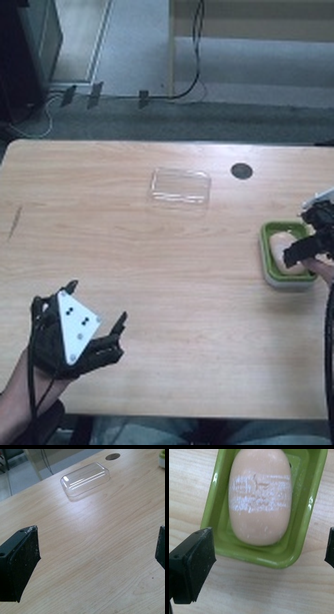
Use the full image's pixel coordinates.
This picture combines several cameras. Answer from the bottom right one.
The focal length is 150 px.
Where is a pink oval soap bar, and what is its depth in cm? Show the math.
Location: (260, 496)
Edge pixels: (229, 497), (291, 497)
Span in pixels = 291 − 229 = 62 px
Actual span ≈ 5.5 cm
Distance = focal length × actual span / span in pixels = 150 × 5.5 / 62 = 13.3 cm
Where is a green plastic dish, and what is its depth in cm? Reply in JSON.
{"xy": [212, 507], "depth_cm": 13.2}
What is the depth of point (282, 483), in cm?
12.7
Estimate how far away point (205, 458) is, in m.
0.16
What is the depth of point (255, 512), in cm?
12.6
